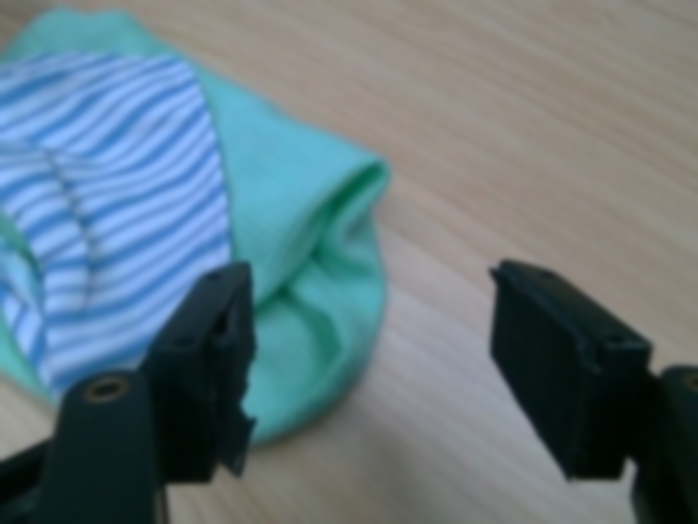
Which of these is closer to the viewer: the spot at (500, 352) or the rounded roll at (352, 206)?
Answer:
the spot at (500, 352)
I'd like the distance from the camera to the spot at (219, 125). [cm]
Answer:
16.6 cm
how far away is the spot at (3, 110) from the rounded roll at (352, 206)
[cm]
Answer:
12.3 cm
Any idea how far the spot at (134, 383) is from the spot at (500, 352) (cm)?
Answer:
6.9 cm
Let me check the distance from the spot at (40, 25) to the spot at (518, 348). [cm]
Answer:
21.3 cm
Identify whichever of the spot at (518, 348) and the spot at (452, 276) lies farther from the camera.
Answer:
the spot at (452, 276)
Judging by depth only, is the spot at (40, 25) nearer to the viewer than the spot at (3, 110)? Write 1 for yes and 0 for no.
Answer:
0
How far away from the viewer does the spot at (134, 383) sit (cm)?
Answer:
6.6 cm
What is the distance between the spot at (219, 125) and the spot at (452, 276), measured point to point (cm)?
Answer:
9.8 cm
